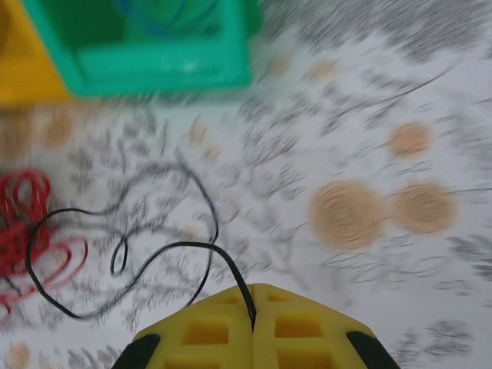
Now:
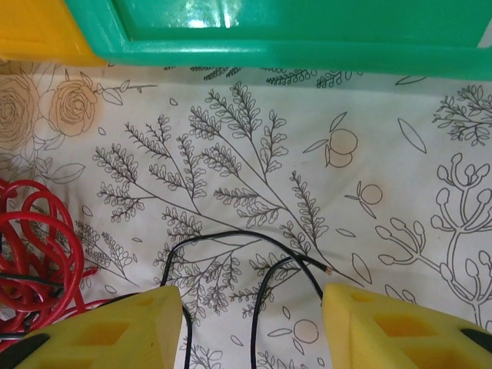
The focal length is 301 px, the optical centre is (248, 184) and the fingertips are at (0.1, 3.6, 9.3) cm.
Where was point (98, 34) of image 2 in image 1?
[72, 81]
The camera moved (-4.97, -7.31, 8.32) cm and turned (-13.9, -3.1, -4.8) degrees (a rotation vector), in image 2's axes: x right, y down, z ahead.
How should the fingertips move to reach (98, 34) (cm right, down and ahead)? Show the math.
Match in image 1: (72, 81)
Lens distortion: small
Corrected for the turn = (72, 81) rotated by (13.9, 3.1, 4.8) degrees = (86, -21)
Parallax in y = -21 − 34 = -55 px
Pixels from centre = -21 − 184 = -205 px
Depth = (focal length × move down − pixels from centre × move ahead) / parallax = (301 × (-7.31) − (-205) × 8.32) / (-55) = (-2200.31 − (-1705.6)) / (-55) = -494.71 / (-55) = 9.0 cm
Right of the camera = (x − centre x) × depth / focal length = (98 − 248) × 9.0 / 301 = -4.5 cm
Down from the camera = (y − centre y) × depth / focal length = (34 − 184) × 9.0 / 301 = -4.5 cm
Offset = (right, down, depth) − fingertips = (-4.5, -4.5, 9.0) − (0.1, 3.6, 9.3) = (-4.6, -8.1, -0.3) cm
Between the fingers? no
